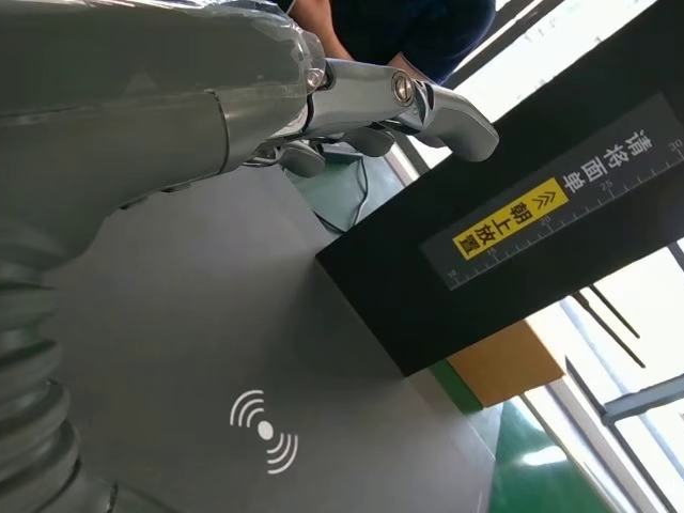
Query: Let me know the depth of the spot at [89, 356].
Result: Depth: 25 cm.
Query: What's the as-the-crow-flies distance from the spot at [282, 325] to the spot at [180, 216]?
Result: That's roughly 12 cm.
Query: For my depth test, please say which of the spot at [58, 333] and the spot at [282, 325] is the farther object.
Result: Probably the spot at [282, 325].
